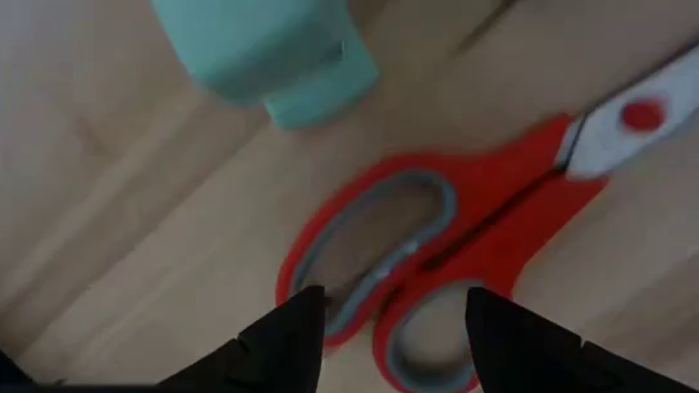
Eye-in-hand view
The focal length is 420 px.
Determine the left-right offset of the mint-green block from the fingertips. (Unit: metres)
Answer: Estimate: 0.027 m left.
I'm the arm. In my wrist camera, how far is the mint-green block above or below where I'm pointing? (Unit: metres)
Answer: Shift 0.061 m up to line up.
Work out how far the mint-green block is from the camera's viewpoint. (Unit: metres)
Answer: Around 0.076 m.
